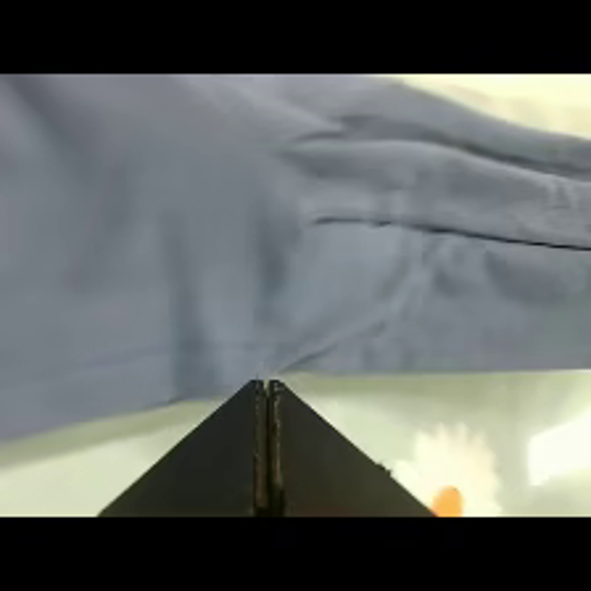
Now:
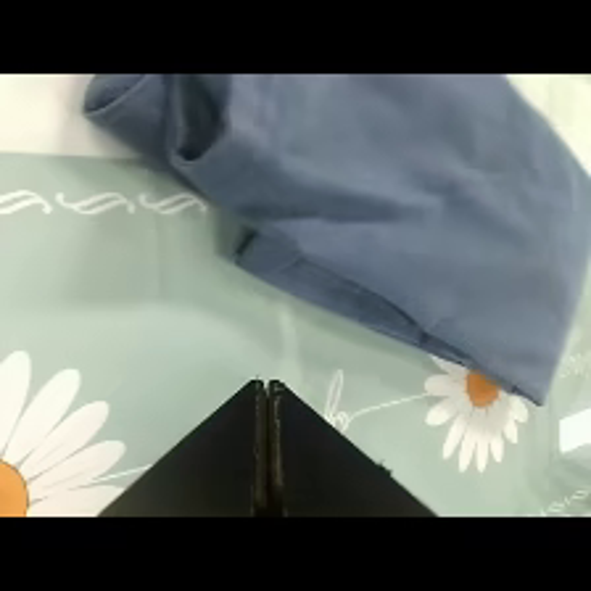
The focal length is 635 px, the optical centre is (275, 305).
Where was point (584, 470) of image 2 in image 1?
out of view
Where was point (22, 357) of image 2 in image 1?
out of view
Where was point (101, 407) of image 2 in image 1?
out of view
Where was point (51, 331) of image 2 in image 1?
out of view
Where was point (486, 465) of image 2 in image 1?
out of view
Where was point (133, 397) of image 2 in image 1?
out of view
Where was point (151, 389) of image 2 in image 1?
out of view
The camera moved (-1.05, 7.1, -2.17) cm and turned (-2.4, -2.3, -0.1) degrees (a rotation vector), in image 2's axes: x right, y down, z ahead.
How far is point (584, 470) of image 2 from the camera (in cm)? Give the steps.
Same point in image 1: out of view, so can't triangulate
Estimated depth ≈ 50.9 cm
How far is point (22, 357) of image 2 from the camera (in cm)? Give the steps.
Same point in image 1: out of view, so can't triangulate
Estimated depth ≈ 24.7 cm
